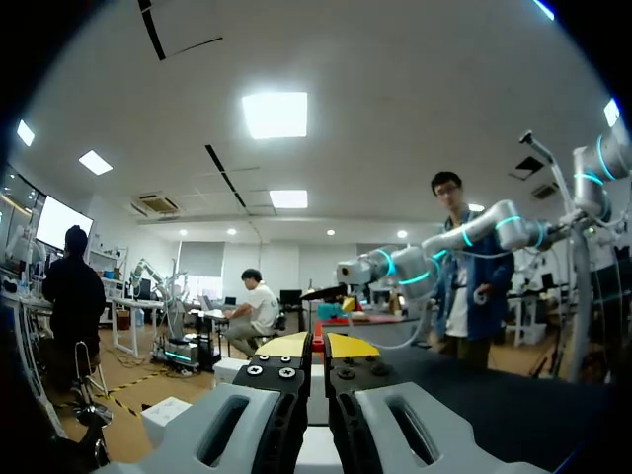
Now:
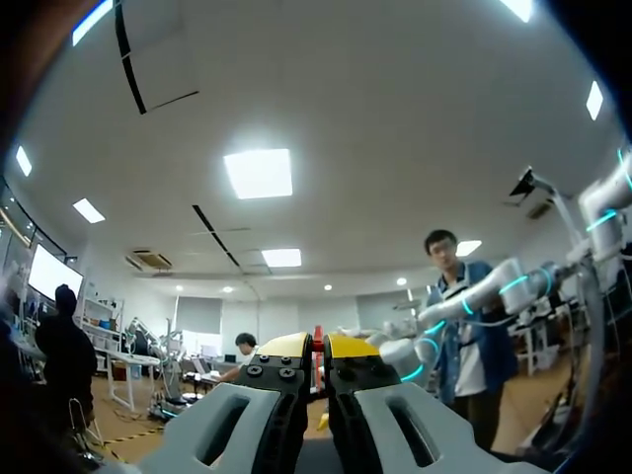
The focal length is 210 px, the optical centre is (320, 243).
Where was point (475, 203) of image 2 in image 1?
[481, 168]
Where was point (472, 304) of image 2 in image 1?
[471, 236]
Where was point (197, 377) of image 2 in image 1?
[201, 314]
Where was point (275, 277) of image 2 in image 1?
[279, 219]
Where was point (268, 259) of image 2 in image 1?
[274, 200]
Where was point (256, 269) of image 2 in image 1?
[261, 210]
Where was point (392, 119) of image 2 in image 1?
[408, 75]
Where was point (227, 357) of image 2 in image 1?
[227, 300]
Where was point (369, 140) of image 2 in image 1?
[385, 91]
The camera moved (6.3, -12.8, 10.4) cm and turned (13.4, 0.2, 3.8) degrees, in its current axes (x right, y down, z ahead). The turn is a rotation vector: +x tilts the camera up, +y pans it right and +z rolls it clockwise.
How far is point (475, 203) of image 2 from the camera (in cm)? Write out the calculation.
Match in image 1: (481, 168)
Lens distortion: too large to triangulate
Depth: about 237.9 cm
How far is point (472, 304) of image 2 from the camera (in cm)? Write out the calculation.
Match in image 1: (471, 236)
Lens distortion: too large to triangulate
Depth: about 60.2 cm
